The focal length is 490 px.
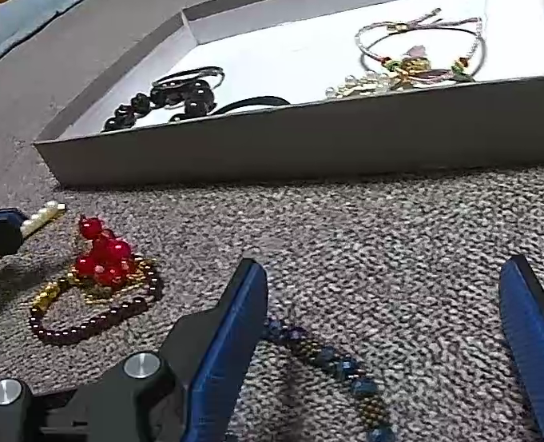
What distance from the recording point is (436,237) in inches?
5.89

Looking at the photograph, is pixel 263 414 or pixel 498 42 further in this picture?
pixel 498 42

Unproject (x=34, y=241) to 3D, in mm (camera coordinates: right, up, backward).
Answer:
(-134, -16, -254)

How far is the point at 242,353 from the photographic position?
103 millimetres

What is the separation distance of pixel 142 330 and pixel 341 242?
0.261ft

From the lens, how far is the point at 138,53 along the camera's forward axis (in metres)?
0.36

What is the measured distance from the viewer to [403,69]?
227 mm

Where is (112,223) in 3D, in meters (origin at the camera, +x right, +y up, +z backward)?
(-0.080, -0.003, -0.238)

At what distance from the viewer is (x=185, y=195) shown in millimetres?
227

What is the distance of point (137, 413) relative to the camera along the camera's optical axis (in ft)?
0.24

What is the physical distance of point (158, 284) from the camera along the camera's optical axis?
0.19m

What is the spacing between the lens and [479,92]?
0.466 feet

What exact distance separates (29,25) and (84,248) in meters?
0.88

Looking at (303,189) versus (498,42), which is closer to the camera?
(303,189)

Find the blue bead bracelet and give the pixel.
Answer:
(317, 416)

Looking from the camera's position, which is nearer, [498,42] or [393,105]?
[393,105]

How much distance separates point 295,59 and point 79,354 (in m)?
0.21

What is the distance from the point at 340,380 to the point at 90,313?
0.373ft
